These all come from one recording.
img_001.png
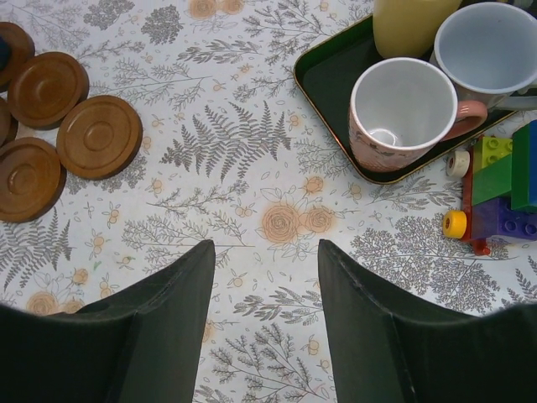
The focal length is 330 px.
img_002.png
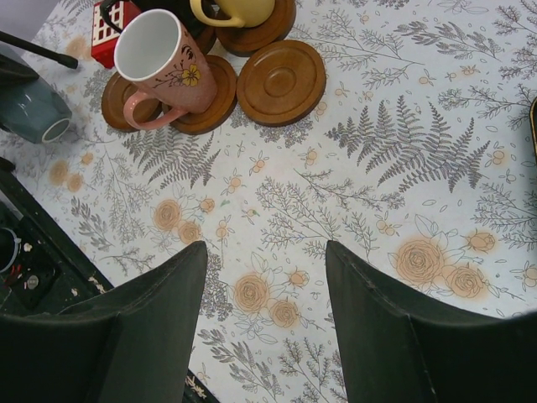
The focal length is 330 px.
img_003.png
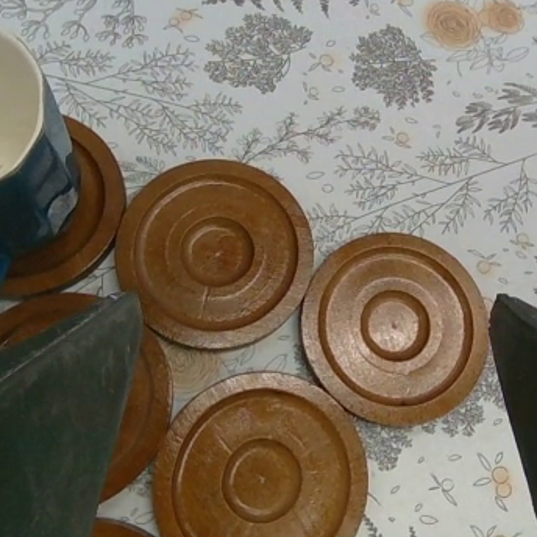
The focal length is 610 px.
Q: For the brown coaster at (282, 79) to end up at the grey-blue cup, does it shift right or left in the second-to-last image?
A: left
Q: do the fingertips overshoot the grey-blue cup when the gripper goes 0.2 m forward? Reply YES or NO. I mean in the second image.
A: NO
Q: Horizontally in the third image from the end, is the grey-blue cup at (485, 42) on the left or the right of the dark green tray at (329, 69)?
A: right
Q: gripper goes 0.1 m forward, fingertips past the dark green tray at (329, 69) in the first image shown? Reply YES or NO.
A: NO
